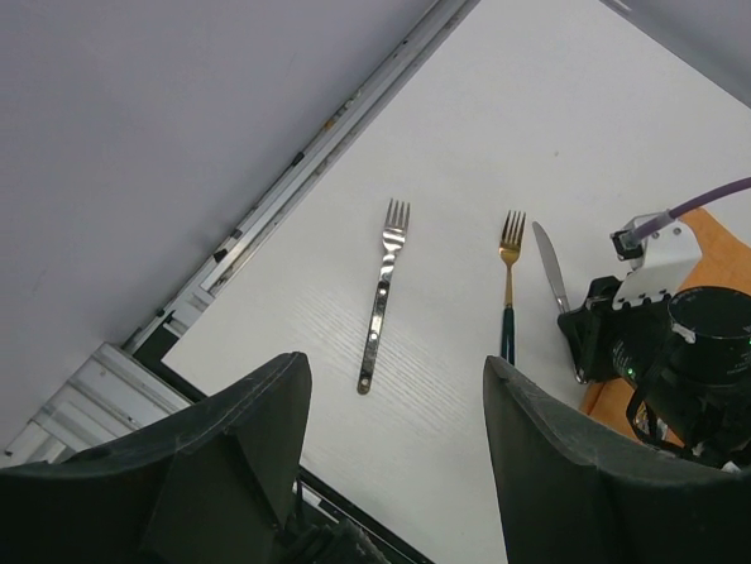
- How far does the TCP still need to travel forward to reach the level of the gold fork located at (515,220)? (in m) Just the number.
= 0.351
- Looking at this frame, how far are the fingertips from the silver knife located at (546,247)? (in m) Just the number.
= 0.449
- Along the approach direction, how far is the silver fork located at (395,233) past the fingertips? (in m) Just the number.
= 0.314
